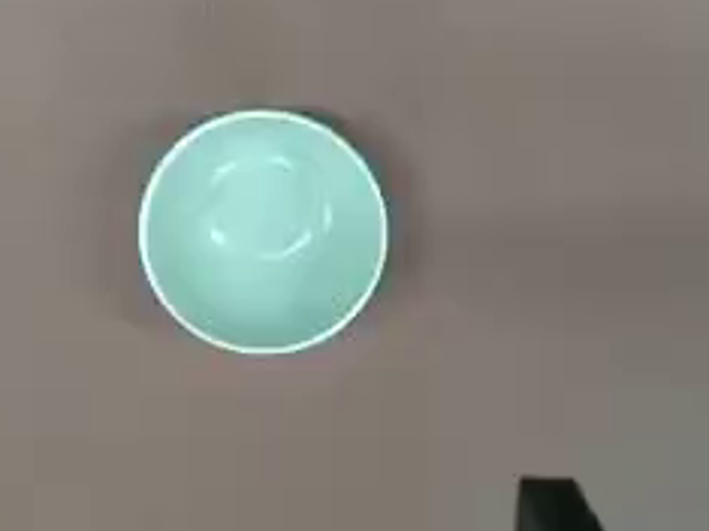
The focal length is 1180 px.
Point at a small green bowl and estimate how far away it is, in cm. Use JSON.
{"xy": [267, 218], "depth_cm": 61.0}
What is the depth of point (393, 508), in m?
0.637
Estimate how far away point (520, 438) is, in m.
0.629
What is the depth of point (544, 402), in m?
0.626
